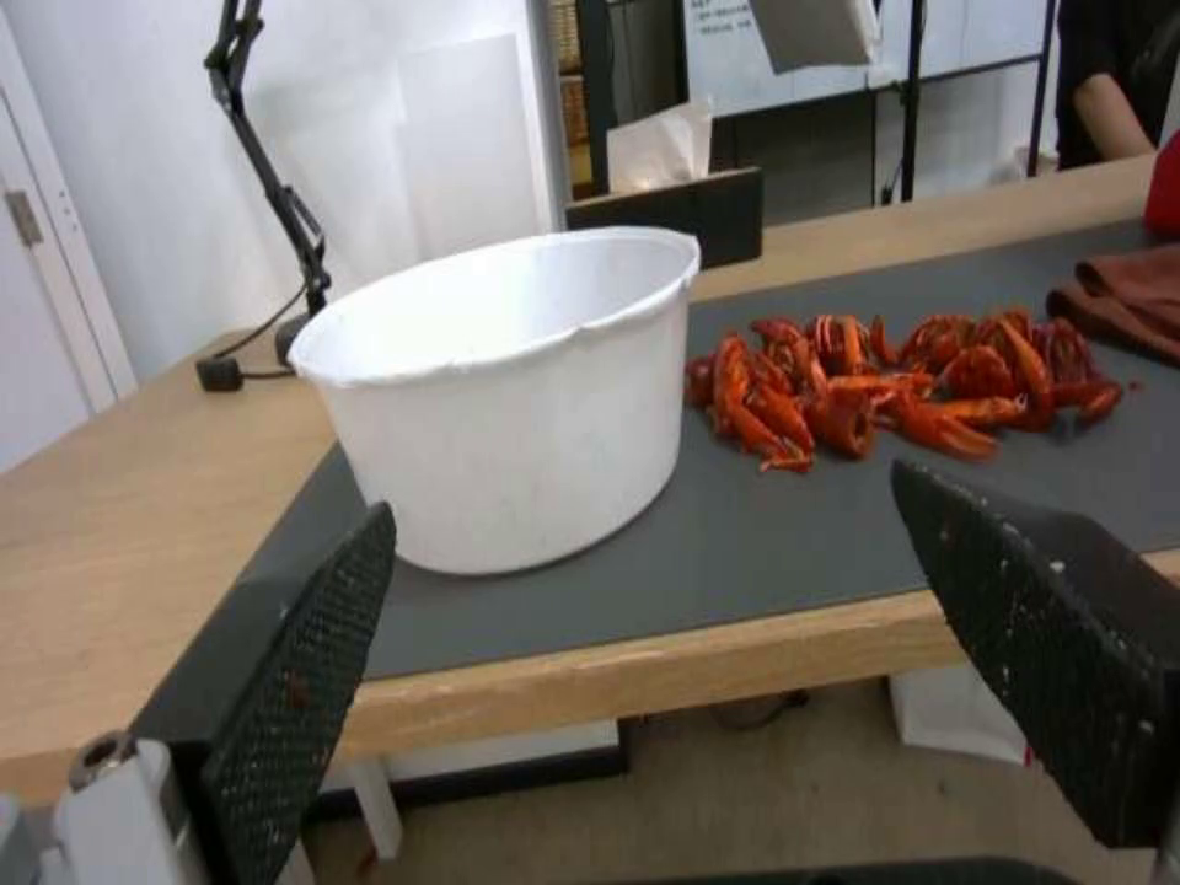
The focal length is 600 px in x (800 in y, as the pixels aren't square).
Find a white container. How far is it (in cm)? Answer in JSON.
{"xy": [498, 382], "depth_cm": 25.6}
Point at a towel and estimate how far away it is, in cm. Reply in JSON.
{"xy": [1120, 299], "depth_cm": 42.6}
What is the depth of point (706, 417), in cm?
40.9
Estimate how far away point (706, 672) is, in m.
0.254
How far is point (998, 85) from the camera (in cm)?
236.6
